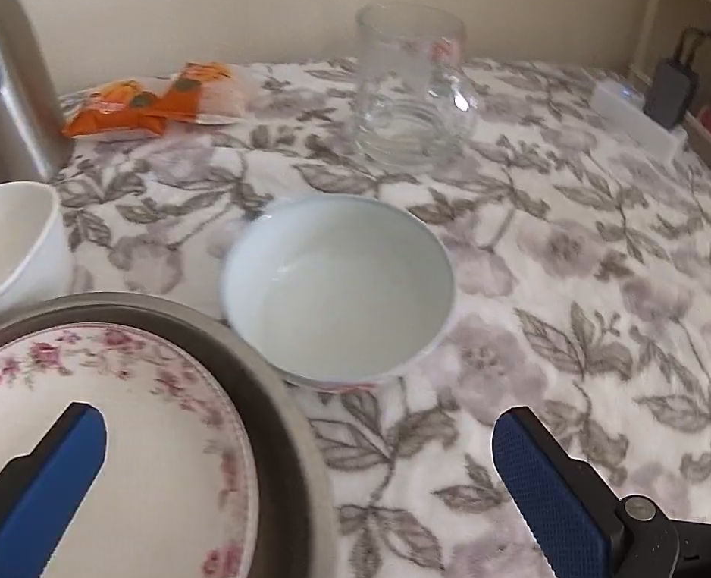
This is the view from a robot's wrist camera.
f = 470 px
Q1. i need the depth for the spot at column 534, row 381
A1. 246 mm

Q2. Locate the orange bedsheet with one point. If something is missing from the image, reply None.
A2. None

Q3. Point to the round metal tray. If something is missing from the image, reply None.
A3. column 286, row 464

